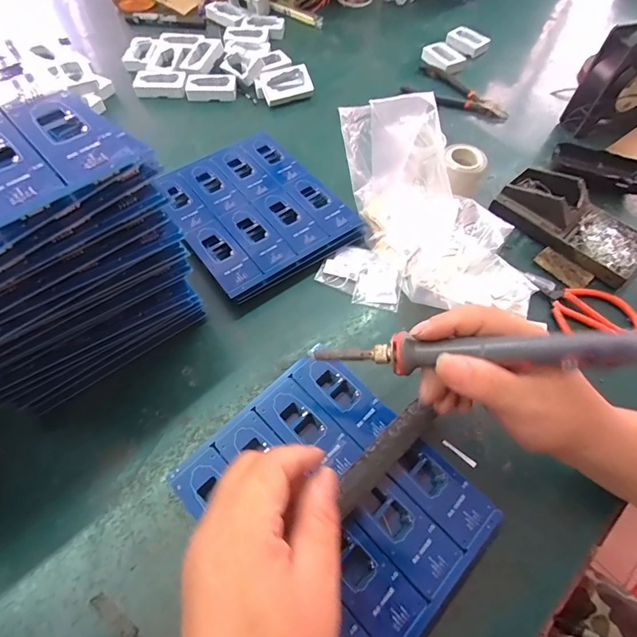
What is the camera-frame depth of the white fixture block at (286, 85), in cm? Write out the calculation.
Edges: (261, 91), (310, 79)
True size across the line of sight ≈ 7.2 cm
Size in pixels = √((310 − 261)² + (91 − 79)²) = 50 px
Focal length ≈ 390 px
Distance = focal length × true size / size in pixels = 390 × 7.2 / 50 = 56.2 cm
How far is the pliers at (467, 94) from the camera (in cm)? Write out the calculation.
Edges: (400, 87), (504, 122)
True size across the line of sight ≈ 16.0 cm
Size in pixels = √((504 − 400)² + (122 − 87)²) = 110 px
Distance = focal length × true size / size in pixels = 390 × 16.0 / 110 = 56.7 cm
